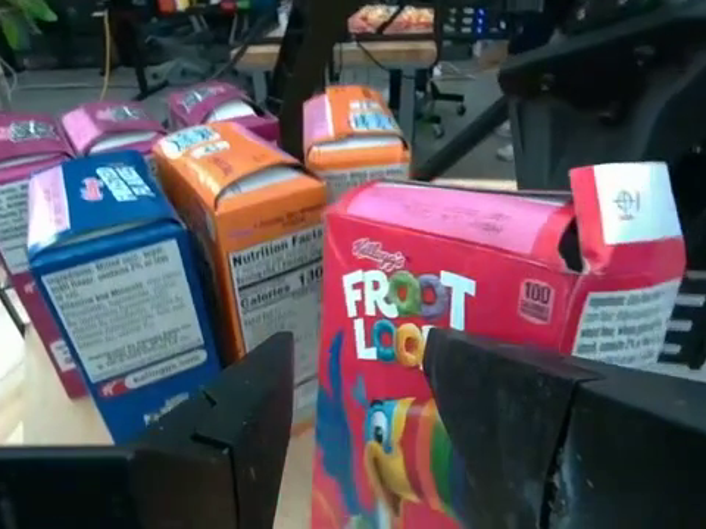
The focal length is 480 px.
Starting from the centre of the picture, which direction leads away from the blue box @ (111, 250), left or right?
A) right
B) left
A)
Would turning the camera to the left make the blue box @ (111, 250) drift toward the edge of the frame?
A) no
B) yes
A)
